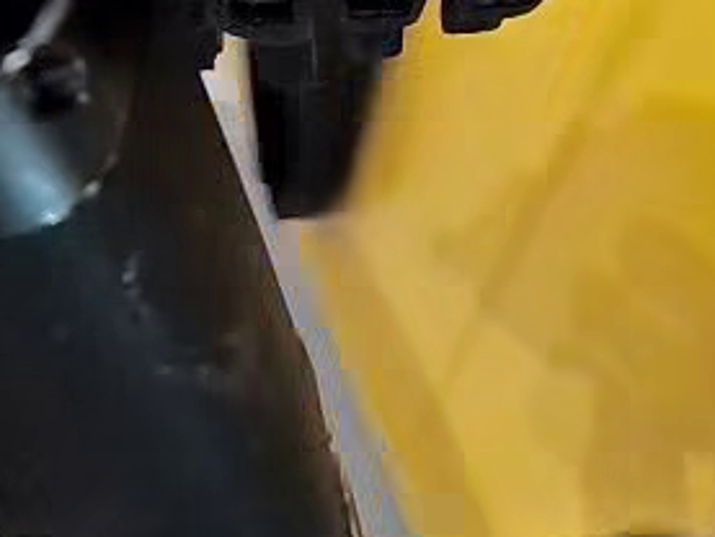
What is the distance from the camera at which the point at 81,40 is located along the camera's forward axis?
0.05m

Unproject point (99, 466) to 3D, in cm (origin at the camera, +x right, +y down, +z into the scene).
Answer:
(-2.1, 1.6, 6.3)

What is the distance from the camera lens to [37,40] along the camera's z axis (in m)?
0.05

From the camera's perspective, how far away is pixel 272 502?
0.07m

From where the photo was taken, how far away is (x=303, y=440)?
0.08 metres

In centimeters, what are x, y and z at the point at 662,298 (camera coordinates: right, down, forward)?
(7.8, 0.8, 20.8)

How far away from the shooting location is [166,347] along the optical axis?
2.36 inches

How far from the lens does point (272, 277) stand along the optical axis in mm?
77

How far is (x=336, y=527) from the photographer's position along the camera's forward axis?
8.9 centimetres

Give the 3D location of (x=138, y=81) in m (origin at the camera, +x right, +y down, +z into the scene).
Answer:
(-0.016, -0.014, 0.056)

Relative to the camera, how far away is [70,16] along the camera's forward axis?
0.165 ft

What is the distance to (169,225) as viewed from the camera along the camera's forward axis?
2.31 inches

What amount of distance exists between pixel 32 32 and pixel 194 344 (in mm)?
26

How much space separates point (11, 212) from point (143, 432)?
2.2 cm
